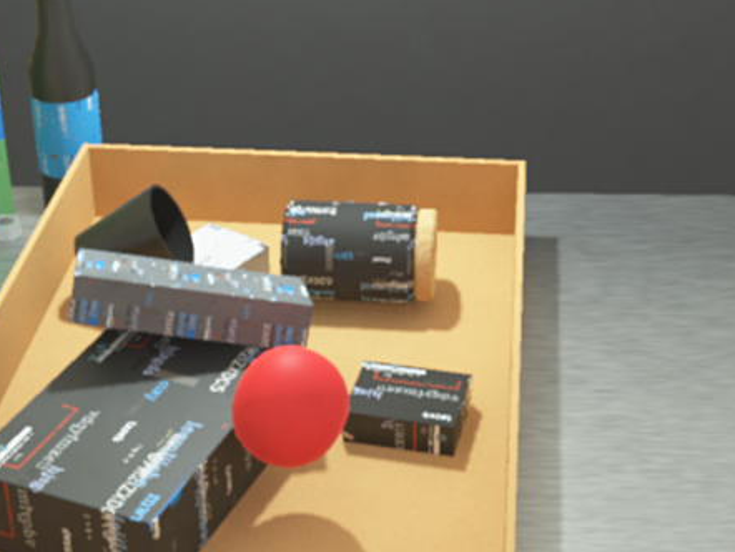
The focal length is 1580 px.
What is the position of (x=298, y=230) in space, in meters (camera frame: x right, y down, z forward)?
(-0.057, -0.037, 1.296)

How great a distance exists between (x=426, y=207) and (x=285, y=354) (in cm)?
41.9

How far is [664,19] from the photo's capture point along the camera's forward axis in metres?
1.73

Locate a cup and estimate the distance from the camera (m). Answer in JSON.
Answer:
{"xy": [140, 230], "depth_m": 1.274}

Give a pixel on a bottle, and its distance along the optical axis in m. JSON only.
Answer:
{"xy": [60, 82], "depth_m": 1.409}

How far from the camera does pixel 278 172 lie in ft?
4.69

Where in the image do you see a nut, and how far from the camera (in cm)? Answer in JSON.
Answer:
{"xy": [5, 226], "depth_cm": 143.3}

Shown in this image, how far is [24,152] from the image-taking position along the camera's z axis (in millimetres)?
1837

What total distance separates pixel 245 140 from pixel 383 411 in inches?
28.64

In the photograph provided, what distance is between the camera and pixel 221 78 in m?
1.78

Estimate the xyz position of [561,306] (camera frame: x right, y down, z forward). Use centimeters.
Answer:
(16.3, 2.6, 133.9)

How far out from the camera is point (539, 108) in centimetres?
178.9

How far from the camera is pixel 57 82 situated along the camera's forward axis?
55.46 inches

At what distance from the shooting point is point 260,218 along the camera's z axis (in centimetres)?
145.6

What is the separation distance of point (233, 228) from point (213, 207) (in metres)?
0.03

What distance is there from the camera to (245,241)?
1.37m

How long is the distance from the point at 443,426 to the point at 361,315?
0.673 ft
